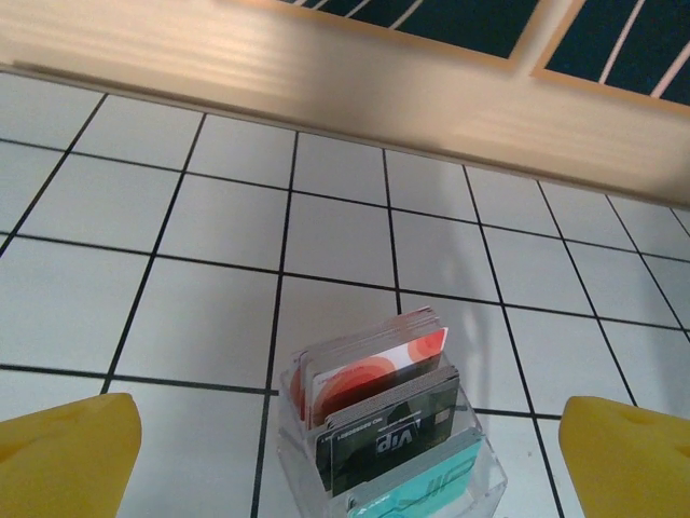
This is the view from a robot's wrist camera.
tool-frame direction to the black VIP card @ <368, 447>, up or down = Down
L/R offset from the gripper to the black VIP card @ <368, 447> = Right 1 cm
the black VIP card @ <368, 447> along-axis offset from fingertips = 9 cm
